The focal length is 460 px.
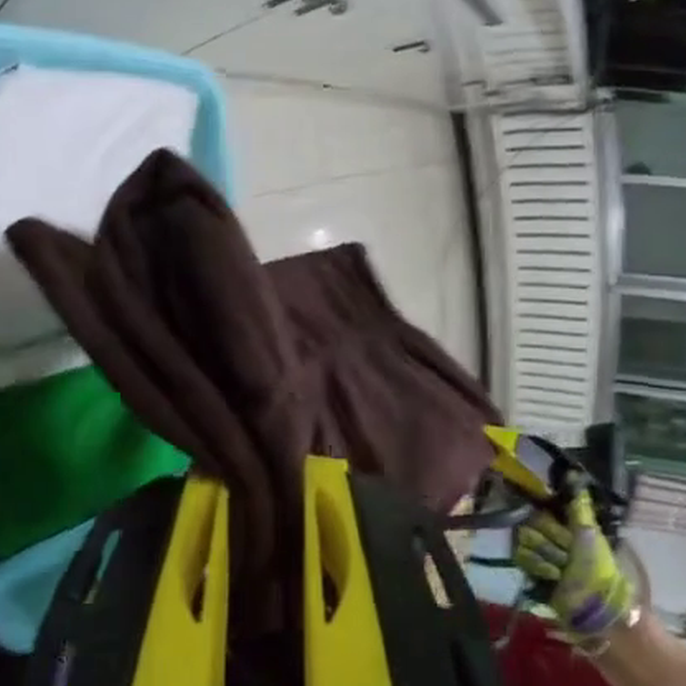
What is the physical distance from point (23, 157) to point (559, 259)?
2171 mm

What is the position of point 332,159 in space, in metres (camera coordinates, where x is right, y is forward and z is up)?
(-0.020, 1.317, 0.528)

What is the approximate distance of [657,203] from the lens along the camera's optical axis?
2.056 metres

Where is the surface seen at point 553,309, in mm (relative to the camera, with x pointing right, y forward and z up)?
(1009, 2180, 198)

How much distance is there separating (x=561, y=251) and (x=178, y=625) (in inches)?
91.42

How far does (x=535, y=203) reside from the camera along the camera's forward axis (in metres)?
2.051

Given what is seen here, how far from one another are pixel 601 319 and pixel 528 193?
67.7cm

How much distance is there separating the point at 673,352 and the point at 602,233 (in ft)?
2.914

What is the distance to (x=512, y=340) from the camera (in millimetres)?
2294

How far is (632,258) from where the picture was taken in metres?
2.191

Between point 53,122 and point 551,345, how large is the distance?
2264 millimetres

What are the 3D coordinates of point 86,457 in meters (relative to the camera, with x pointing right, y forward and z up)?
(-0.301, 0.482, -0.123)

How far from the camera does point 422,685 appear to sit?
6.0cm

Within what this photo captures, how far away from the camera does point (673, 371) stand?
92.37 inches

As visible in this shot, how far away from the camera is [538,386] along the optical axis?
2.303 metres

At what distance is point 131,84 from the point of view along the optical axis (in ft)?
1.503

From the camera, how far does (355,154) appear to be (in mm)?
1414
